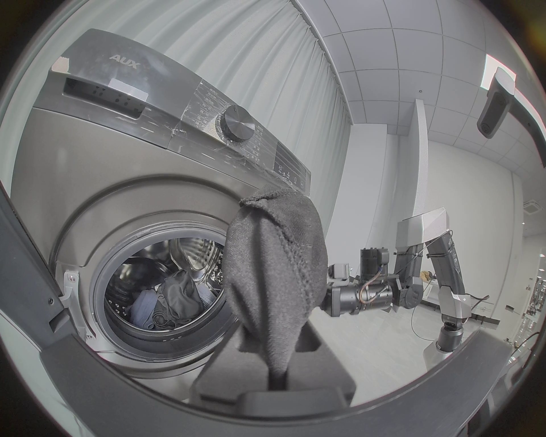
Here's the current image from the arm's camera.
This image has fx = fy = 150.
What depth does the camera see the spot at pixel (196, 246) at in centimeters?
54
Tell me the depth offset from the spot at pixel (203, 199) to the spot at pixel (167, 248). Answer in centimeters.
20
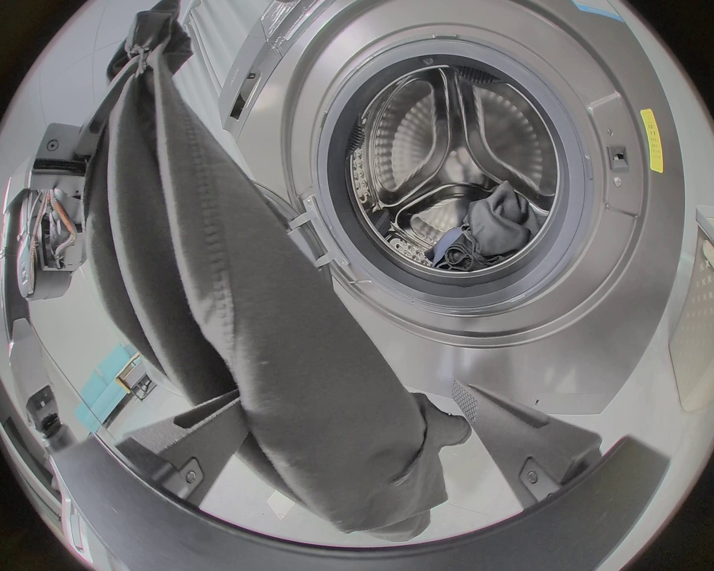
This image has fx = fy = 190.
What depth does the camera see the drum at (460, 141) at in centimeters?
32
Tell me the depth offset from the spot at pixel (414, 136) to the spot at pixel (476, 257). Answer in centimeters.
-10
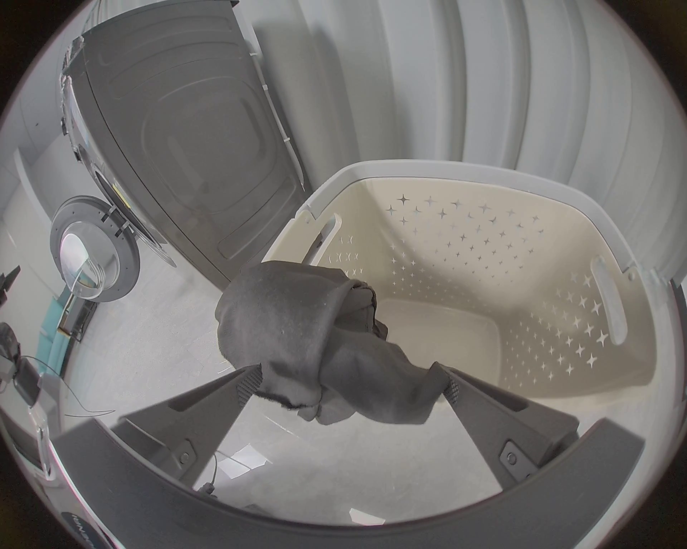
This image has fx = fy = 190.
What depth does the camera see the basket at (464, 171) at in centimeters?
20
